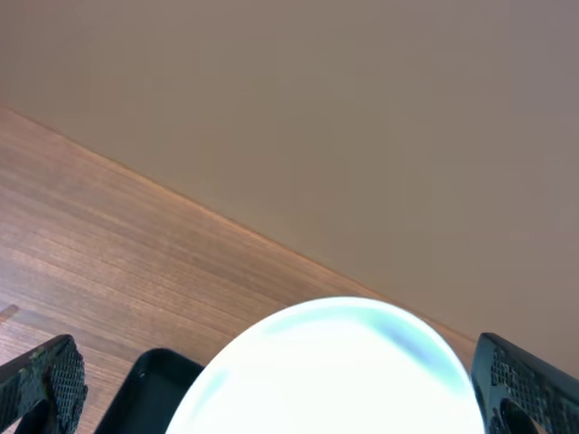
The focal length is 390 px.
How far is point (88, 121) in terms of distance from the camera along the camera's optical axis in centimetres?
52.2

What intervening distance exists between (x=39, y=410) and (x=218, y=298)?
15.85 inches

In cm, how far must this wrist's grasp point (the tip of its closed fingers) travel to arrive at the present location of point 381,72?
37.8

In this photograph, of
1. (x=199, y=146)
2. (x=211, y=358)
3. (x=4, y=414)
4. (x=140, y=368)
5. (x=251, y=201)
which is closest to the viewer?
(x=4, y=414)

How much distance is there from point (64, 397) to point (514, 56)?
0.437 metres

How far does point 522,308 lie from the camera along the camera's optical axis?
1.880ft

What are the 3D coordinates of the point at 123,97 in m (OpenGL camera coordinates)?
(-0.210, 0.152, -0.489)

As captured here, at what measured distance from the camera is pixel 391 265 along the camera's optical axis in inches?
22.58

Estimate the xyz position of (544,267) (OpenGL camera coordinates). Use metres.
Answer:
(0.336, -0.066, -0.521)

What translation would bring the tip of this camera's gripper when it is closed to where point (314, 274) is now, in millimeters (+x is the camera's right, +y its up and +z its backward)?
(40, -50, -481)

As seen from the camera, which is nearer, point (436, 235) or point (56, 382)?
point (56, 382)

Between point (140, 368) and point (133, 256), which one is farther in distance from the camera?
point (133, 256)

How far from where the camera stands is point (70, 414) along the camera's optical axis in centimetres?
8.9

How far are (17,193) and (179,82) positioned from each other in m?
0.232

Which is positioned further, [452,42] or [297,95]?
[297,95]

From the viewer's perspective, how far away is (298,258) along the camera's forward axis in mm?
585

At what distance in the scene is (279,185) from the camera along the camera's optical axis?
525 mm

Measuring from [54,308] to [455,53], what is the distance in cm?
47.0

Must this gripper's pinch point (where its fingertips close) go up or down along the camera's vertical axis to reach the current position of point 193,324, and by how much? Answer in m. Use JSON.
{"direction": "down", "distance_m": 0.088}

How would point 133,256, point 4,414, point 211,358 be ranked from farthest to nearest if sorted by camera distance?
point 133,256 → point 211,358 → point 4,414

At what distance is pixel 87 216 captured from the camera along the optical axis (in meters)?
0.473

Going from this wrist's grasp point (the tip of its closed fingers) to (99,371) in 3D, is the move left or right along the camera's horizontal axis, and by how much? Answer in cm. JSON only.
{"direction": "left", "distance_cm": 17.6}

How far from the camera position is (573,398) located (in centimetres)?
6.5

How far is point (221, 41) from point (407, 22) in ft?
0.632

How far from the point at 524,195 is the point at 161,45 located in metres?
0.455

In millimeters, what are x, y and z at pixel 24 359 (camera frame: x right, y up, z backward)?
(-54, -29, -77)

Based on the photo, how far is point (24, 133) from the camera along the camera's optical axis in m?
0.518
